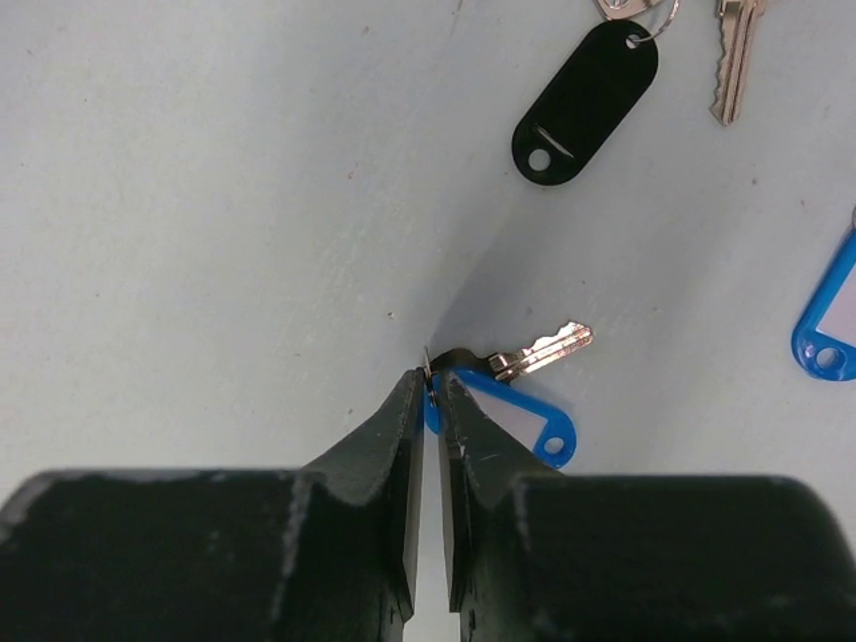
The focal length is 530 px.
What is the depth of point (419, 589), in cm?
17.0
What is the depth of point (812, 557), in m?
0.031
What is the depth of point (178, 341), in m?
0.165
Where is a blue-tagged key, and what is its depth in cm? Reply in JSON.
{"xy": [824, 335], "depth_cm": 14.5}
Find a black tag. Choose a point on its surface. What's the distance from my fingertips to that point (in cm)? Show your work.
Where the fingertips would meet: pixel (429, 384), depth: about 14.9 cm
Black tag: pixel (610, 70), depth: about 14.0 cm
Ahead = object depth - fingertip depth = 14.0 - 14.9 = -0.9 cm
Right of the fingertips: about 4.9 cm
Down from the fingertips: about -8.5 cm
Straight-line distance = sqrt(ahead^2 + right^2 + down^2) = sqrt((-0.9)^2 + 4.9^2 + (-8.5)^2) = 9.9 cm
